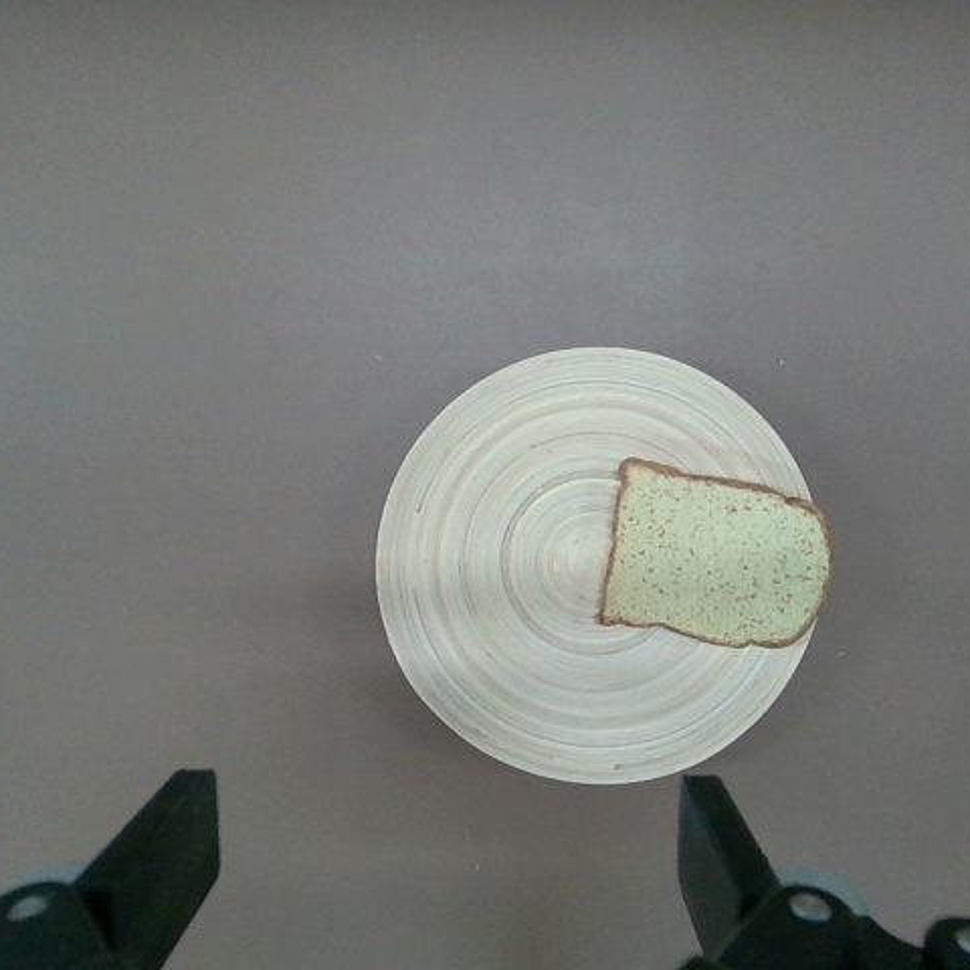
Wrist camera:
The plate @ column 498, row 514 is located 38.6 centimeters from the end effector's fingertips.
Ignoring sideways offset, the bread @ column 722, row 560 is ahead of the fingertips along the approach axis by 34.9 centimeters.
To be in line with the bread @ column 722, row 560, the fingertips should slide 15.4 centimeters right.
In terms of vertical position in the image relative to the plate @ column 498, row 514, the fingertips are further down.
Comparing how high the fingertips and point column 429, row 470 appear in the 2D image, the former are lower.
